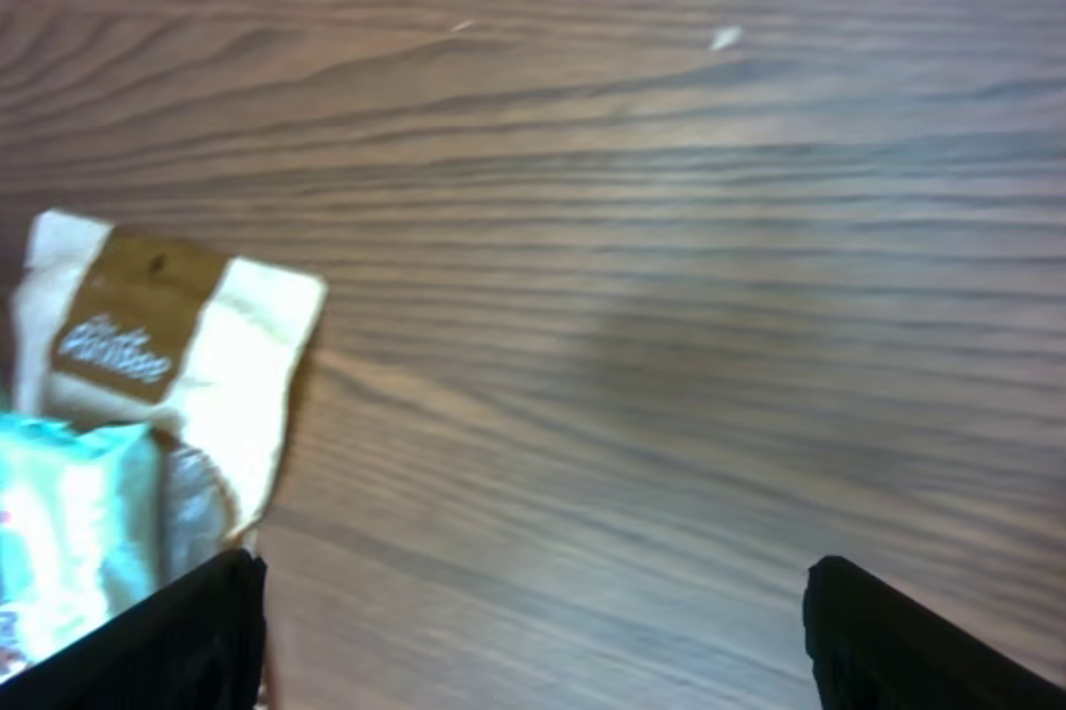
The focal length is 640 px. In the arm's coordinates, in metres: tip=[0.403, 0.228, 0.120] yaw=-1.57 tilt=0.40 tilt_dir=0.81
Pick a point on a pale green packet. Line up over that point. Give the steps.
Pale green packet: pixel (72, 482)
Going straight down, the gripper lands at: (662, 402)
Error right in the picture ≈ -0.196 m
Error up in the picture ≈ -0.031 m
Picture right, in the arm's axes = (cos(yaw), sin(yaw)) = (cos(-1.57), sin(-1.57)) = (0.001, -1.000)
Picture up, in the arm's axes = (-sin(yaw), cos(yaw)) = (1.000, 0.001)
Move = error right × picture right + error up × picture up = -0.196 × (0.001, -1.000) + (-0.031) × (1.000, 0.001) = (-0.031, 0.196) m
Goal = tip + move = (0.403, 0.228) + (-0.031, 0.196) = (0.372, 0.424) m
Length of the move = √((-0.031)² + 0.196²) = 0.198 m
Already lined up (within 0.02 m)? 0.198 ≥ 0.02, so no
